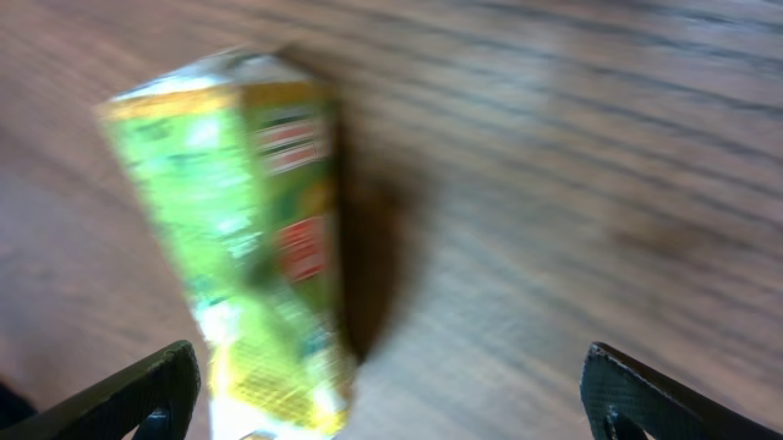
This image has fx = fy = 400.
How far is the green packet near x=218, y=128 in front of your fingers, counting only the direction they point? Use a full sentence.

Ignoring sideways offset, the green packet near x=218, y=128 is ahead of the fingertips along the gripper's axis by 27 millimetres.

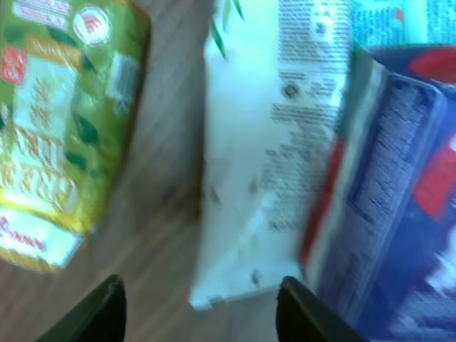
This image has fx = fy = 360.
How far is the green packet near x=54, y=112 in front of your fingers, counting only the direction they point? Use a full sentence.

Ignoring sideways offset, the green packet near x=54, y=112 is ahead of the fingertips along the gripper's axis by 81 millimetres.

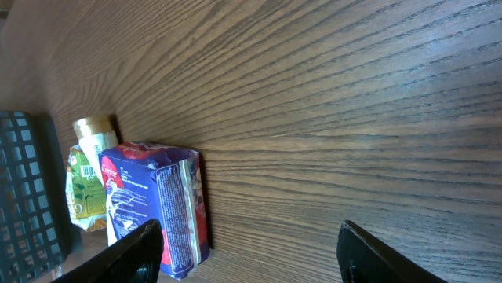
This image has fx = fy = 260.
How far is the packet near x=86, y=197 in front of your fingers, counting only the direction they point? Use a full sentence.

Ignoring sideways offset, the packet near x=86, y=197 is ahead of the fingertips along the gripper's axis by 248 millimetres.

